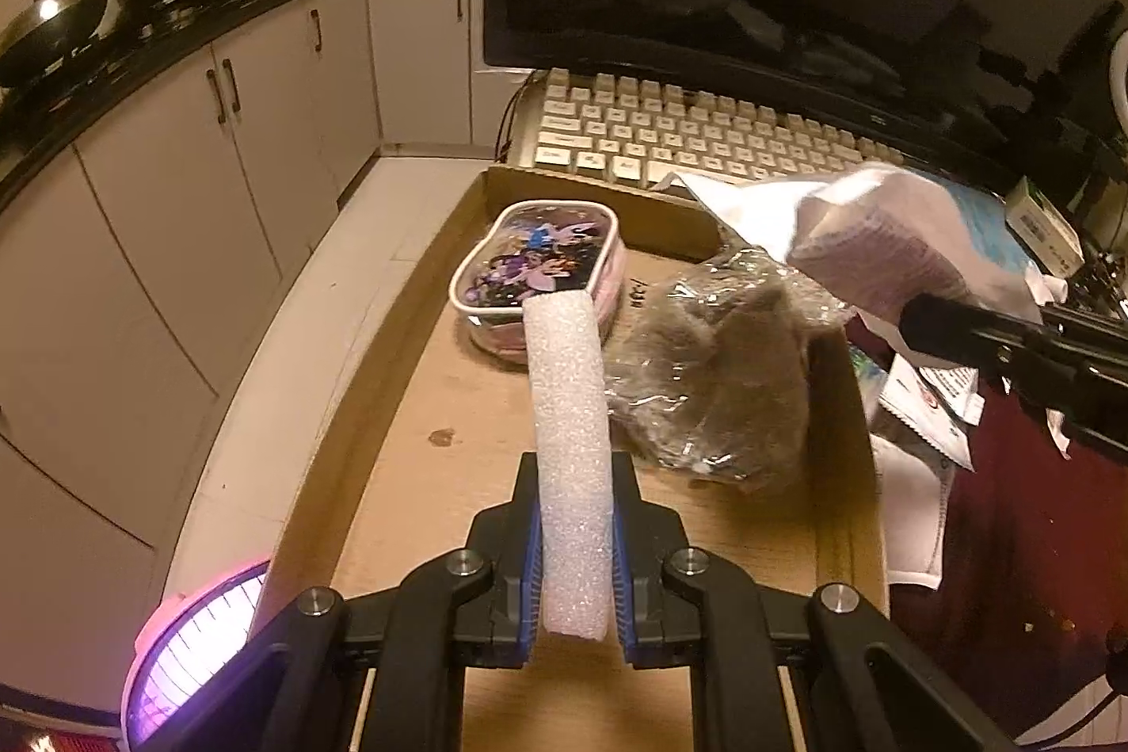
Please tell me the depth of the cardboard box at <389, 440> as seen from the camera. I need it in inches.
Approximately 7.5 in.
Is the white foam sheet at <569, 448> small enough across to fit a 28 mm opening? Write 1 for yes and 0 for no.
1
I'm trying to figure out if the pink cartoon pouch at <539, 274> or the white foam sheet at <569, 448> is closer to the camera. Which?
The white foam sheet is the nearer one.
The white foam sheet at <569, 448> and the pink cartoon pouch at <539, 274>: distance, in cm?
Looks like 13.5 cm.
